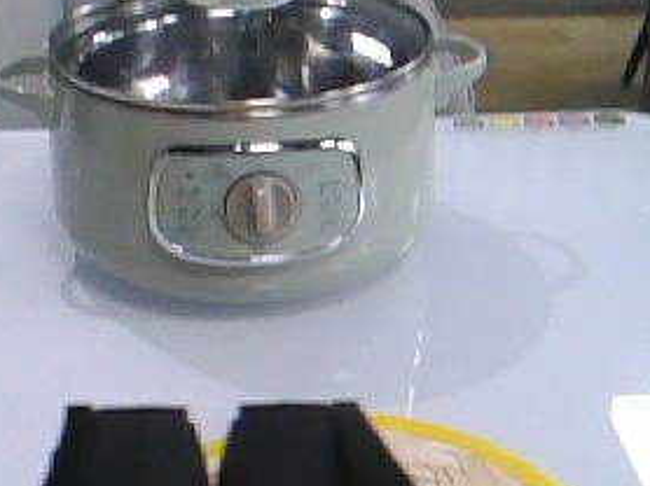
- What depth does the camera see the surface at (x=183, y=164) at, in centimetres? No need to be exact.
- Estimated at 62 cm.
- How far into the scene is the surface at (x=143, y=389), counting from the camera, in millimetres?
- I'd estimate 624 mm.
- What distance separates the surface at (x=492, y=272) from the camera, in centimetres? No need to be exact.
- Roughly 74 cm.
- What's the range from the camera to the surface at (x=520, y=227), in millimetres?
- Depth: 796 mm.
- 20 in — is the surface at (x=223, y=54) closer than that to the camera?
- no
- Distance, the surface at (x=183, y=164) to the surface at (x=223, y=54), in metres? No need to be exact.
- The distance is about 0.08 m.
